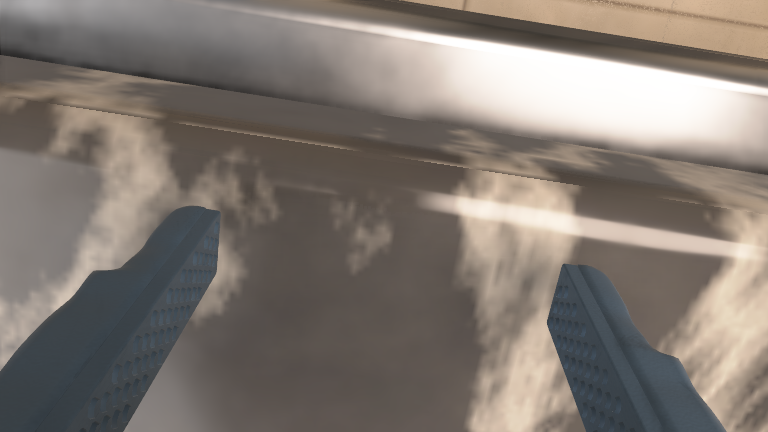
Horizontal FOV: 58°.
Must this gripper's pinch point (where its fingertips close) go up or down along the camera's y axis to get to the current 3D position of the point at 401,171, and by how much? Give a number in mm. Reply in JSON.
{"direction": "up", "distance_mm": 24}

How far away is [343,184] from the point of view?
7.08 inches

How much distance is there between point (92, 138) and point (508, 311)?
118 millimetres

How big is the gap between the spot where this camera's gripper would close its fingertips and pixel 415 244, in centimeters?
1.8

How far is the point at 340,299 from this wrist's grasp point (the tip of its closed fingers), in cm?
2.8

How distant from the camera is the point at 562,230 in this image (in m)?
0.182

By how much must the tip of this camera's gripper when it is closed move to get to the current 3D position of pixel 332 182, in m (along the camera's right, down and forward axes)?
(-0.014, -0.021, 0.012)

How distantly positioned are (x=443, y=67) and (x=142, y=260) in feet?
0.417

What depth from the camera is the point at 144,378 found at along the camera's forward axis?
4.74 inches

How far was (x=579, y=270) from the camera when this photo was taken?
162 millimetres

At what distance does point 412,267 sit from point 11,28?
0.505ft

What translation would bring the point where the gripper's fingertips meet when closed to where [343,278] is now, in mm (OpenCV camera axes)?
(-12, 4, 20)

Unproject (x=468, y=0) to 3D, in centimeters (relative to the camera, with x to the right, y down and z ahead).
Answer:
(12.4, -31.5, 102.0)

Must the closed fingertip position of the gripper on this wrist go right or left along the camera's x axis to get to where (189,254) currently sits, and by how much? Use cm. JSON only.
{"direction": "left", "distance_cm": 4.0}

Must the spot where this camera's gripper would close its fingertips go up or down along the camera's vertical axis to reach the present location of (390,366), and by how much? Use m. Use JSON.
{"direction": "down", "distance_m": 0.030}

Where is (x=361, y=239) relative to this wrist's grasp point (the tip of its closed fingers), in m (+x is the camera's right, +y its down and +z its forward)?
(-0.007, -0.006, 0.016)

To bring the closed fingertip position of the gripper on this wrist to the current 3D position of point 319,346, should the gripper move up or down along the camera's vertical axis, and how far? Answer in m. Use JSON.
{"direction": "down", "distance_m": 0.024}

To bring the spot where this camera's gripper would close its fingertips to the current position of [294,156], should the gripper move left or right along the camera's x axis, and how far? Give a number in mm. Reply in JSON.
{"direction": "left", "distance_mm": 24}

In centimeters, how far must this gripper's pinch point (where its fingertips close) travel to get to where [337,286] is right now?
2.6

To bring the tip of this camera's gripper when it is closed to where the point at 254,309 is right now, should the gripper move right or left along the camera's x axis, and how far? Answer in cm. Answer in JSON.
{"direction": "left", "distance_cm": 3.7}
